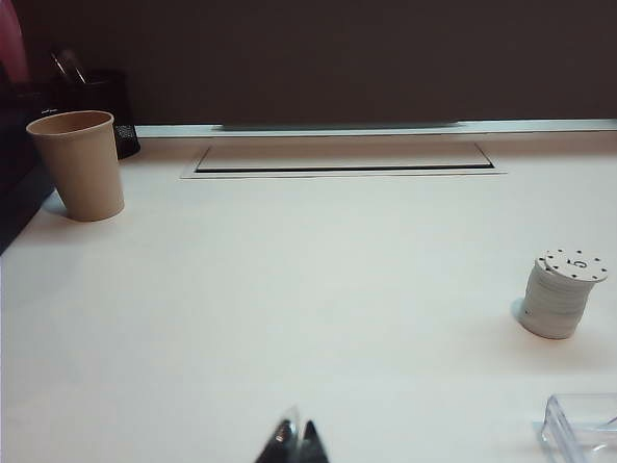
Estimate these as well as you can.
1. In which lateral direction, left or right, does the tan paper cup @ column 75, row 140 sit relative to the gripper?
Left
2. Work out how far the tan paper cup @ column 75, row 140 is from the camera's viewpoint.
429 millimetres
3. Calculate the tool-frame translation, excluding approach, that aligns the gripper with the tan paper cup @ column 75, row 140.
Left by 235 millimetres, down by 42 millimetres
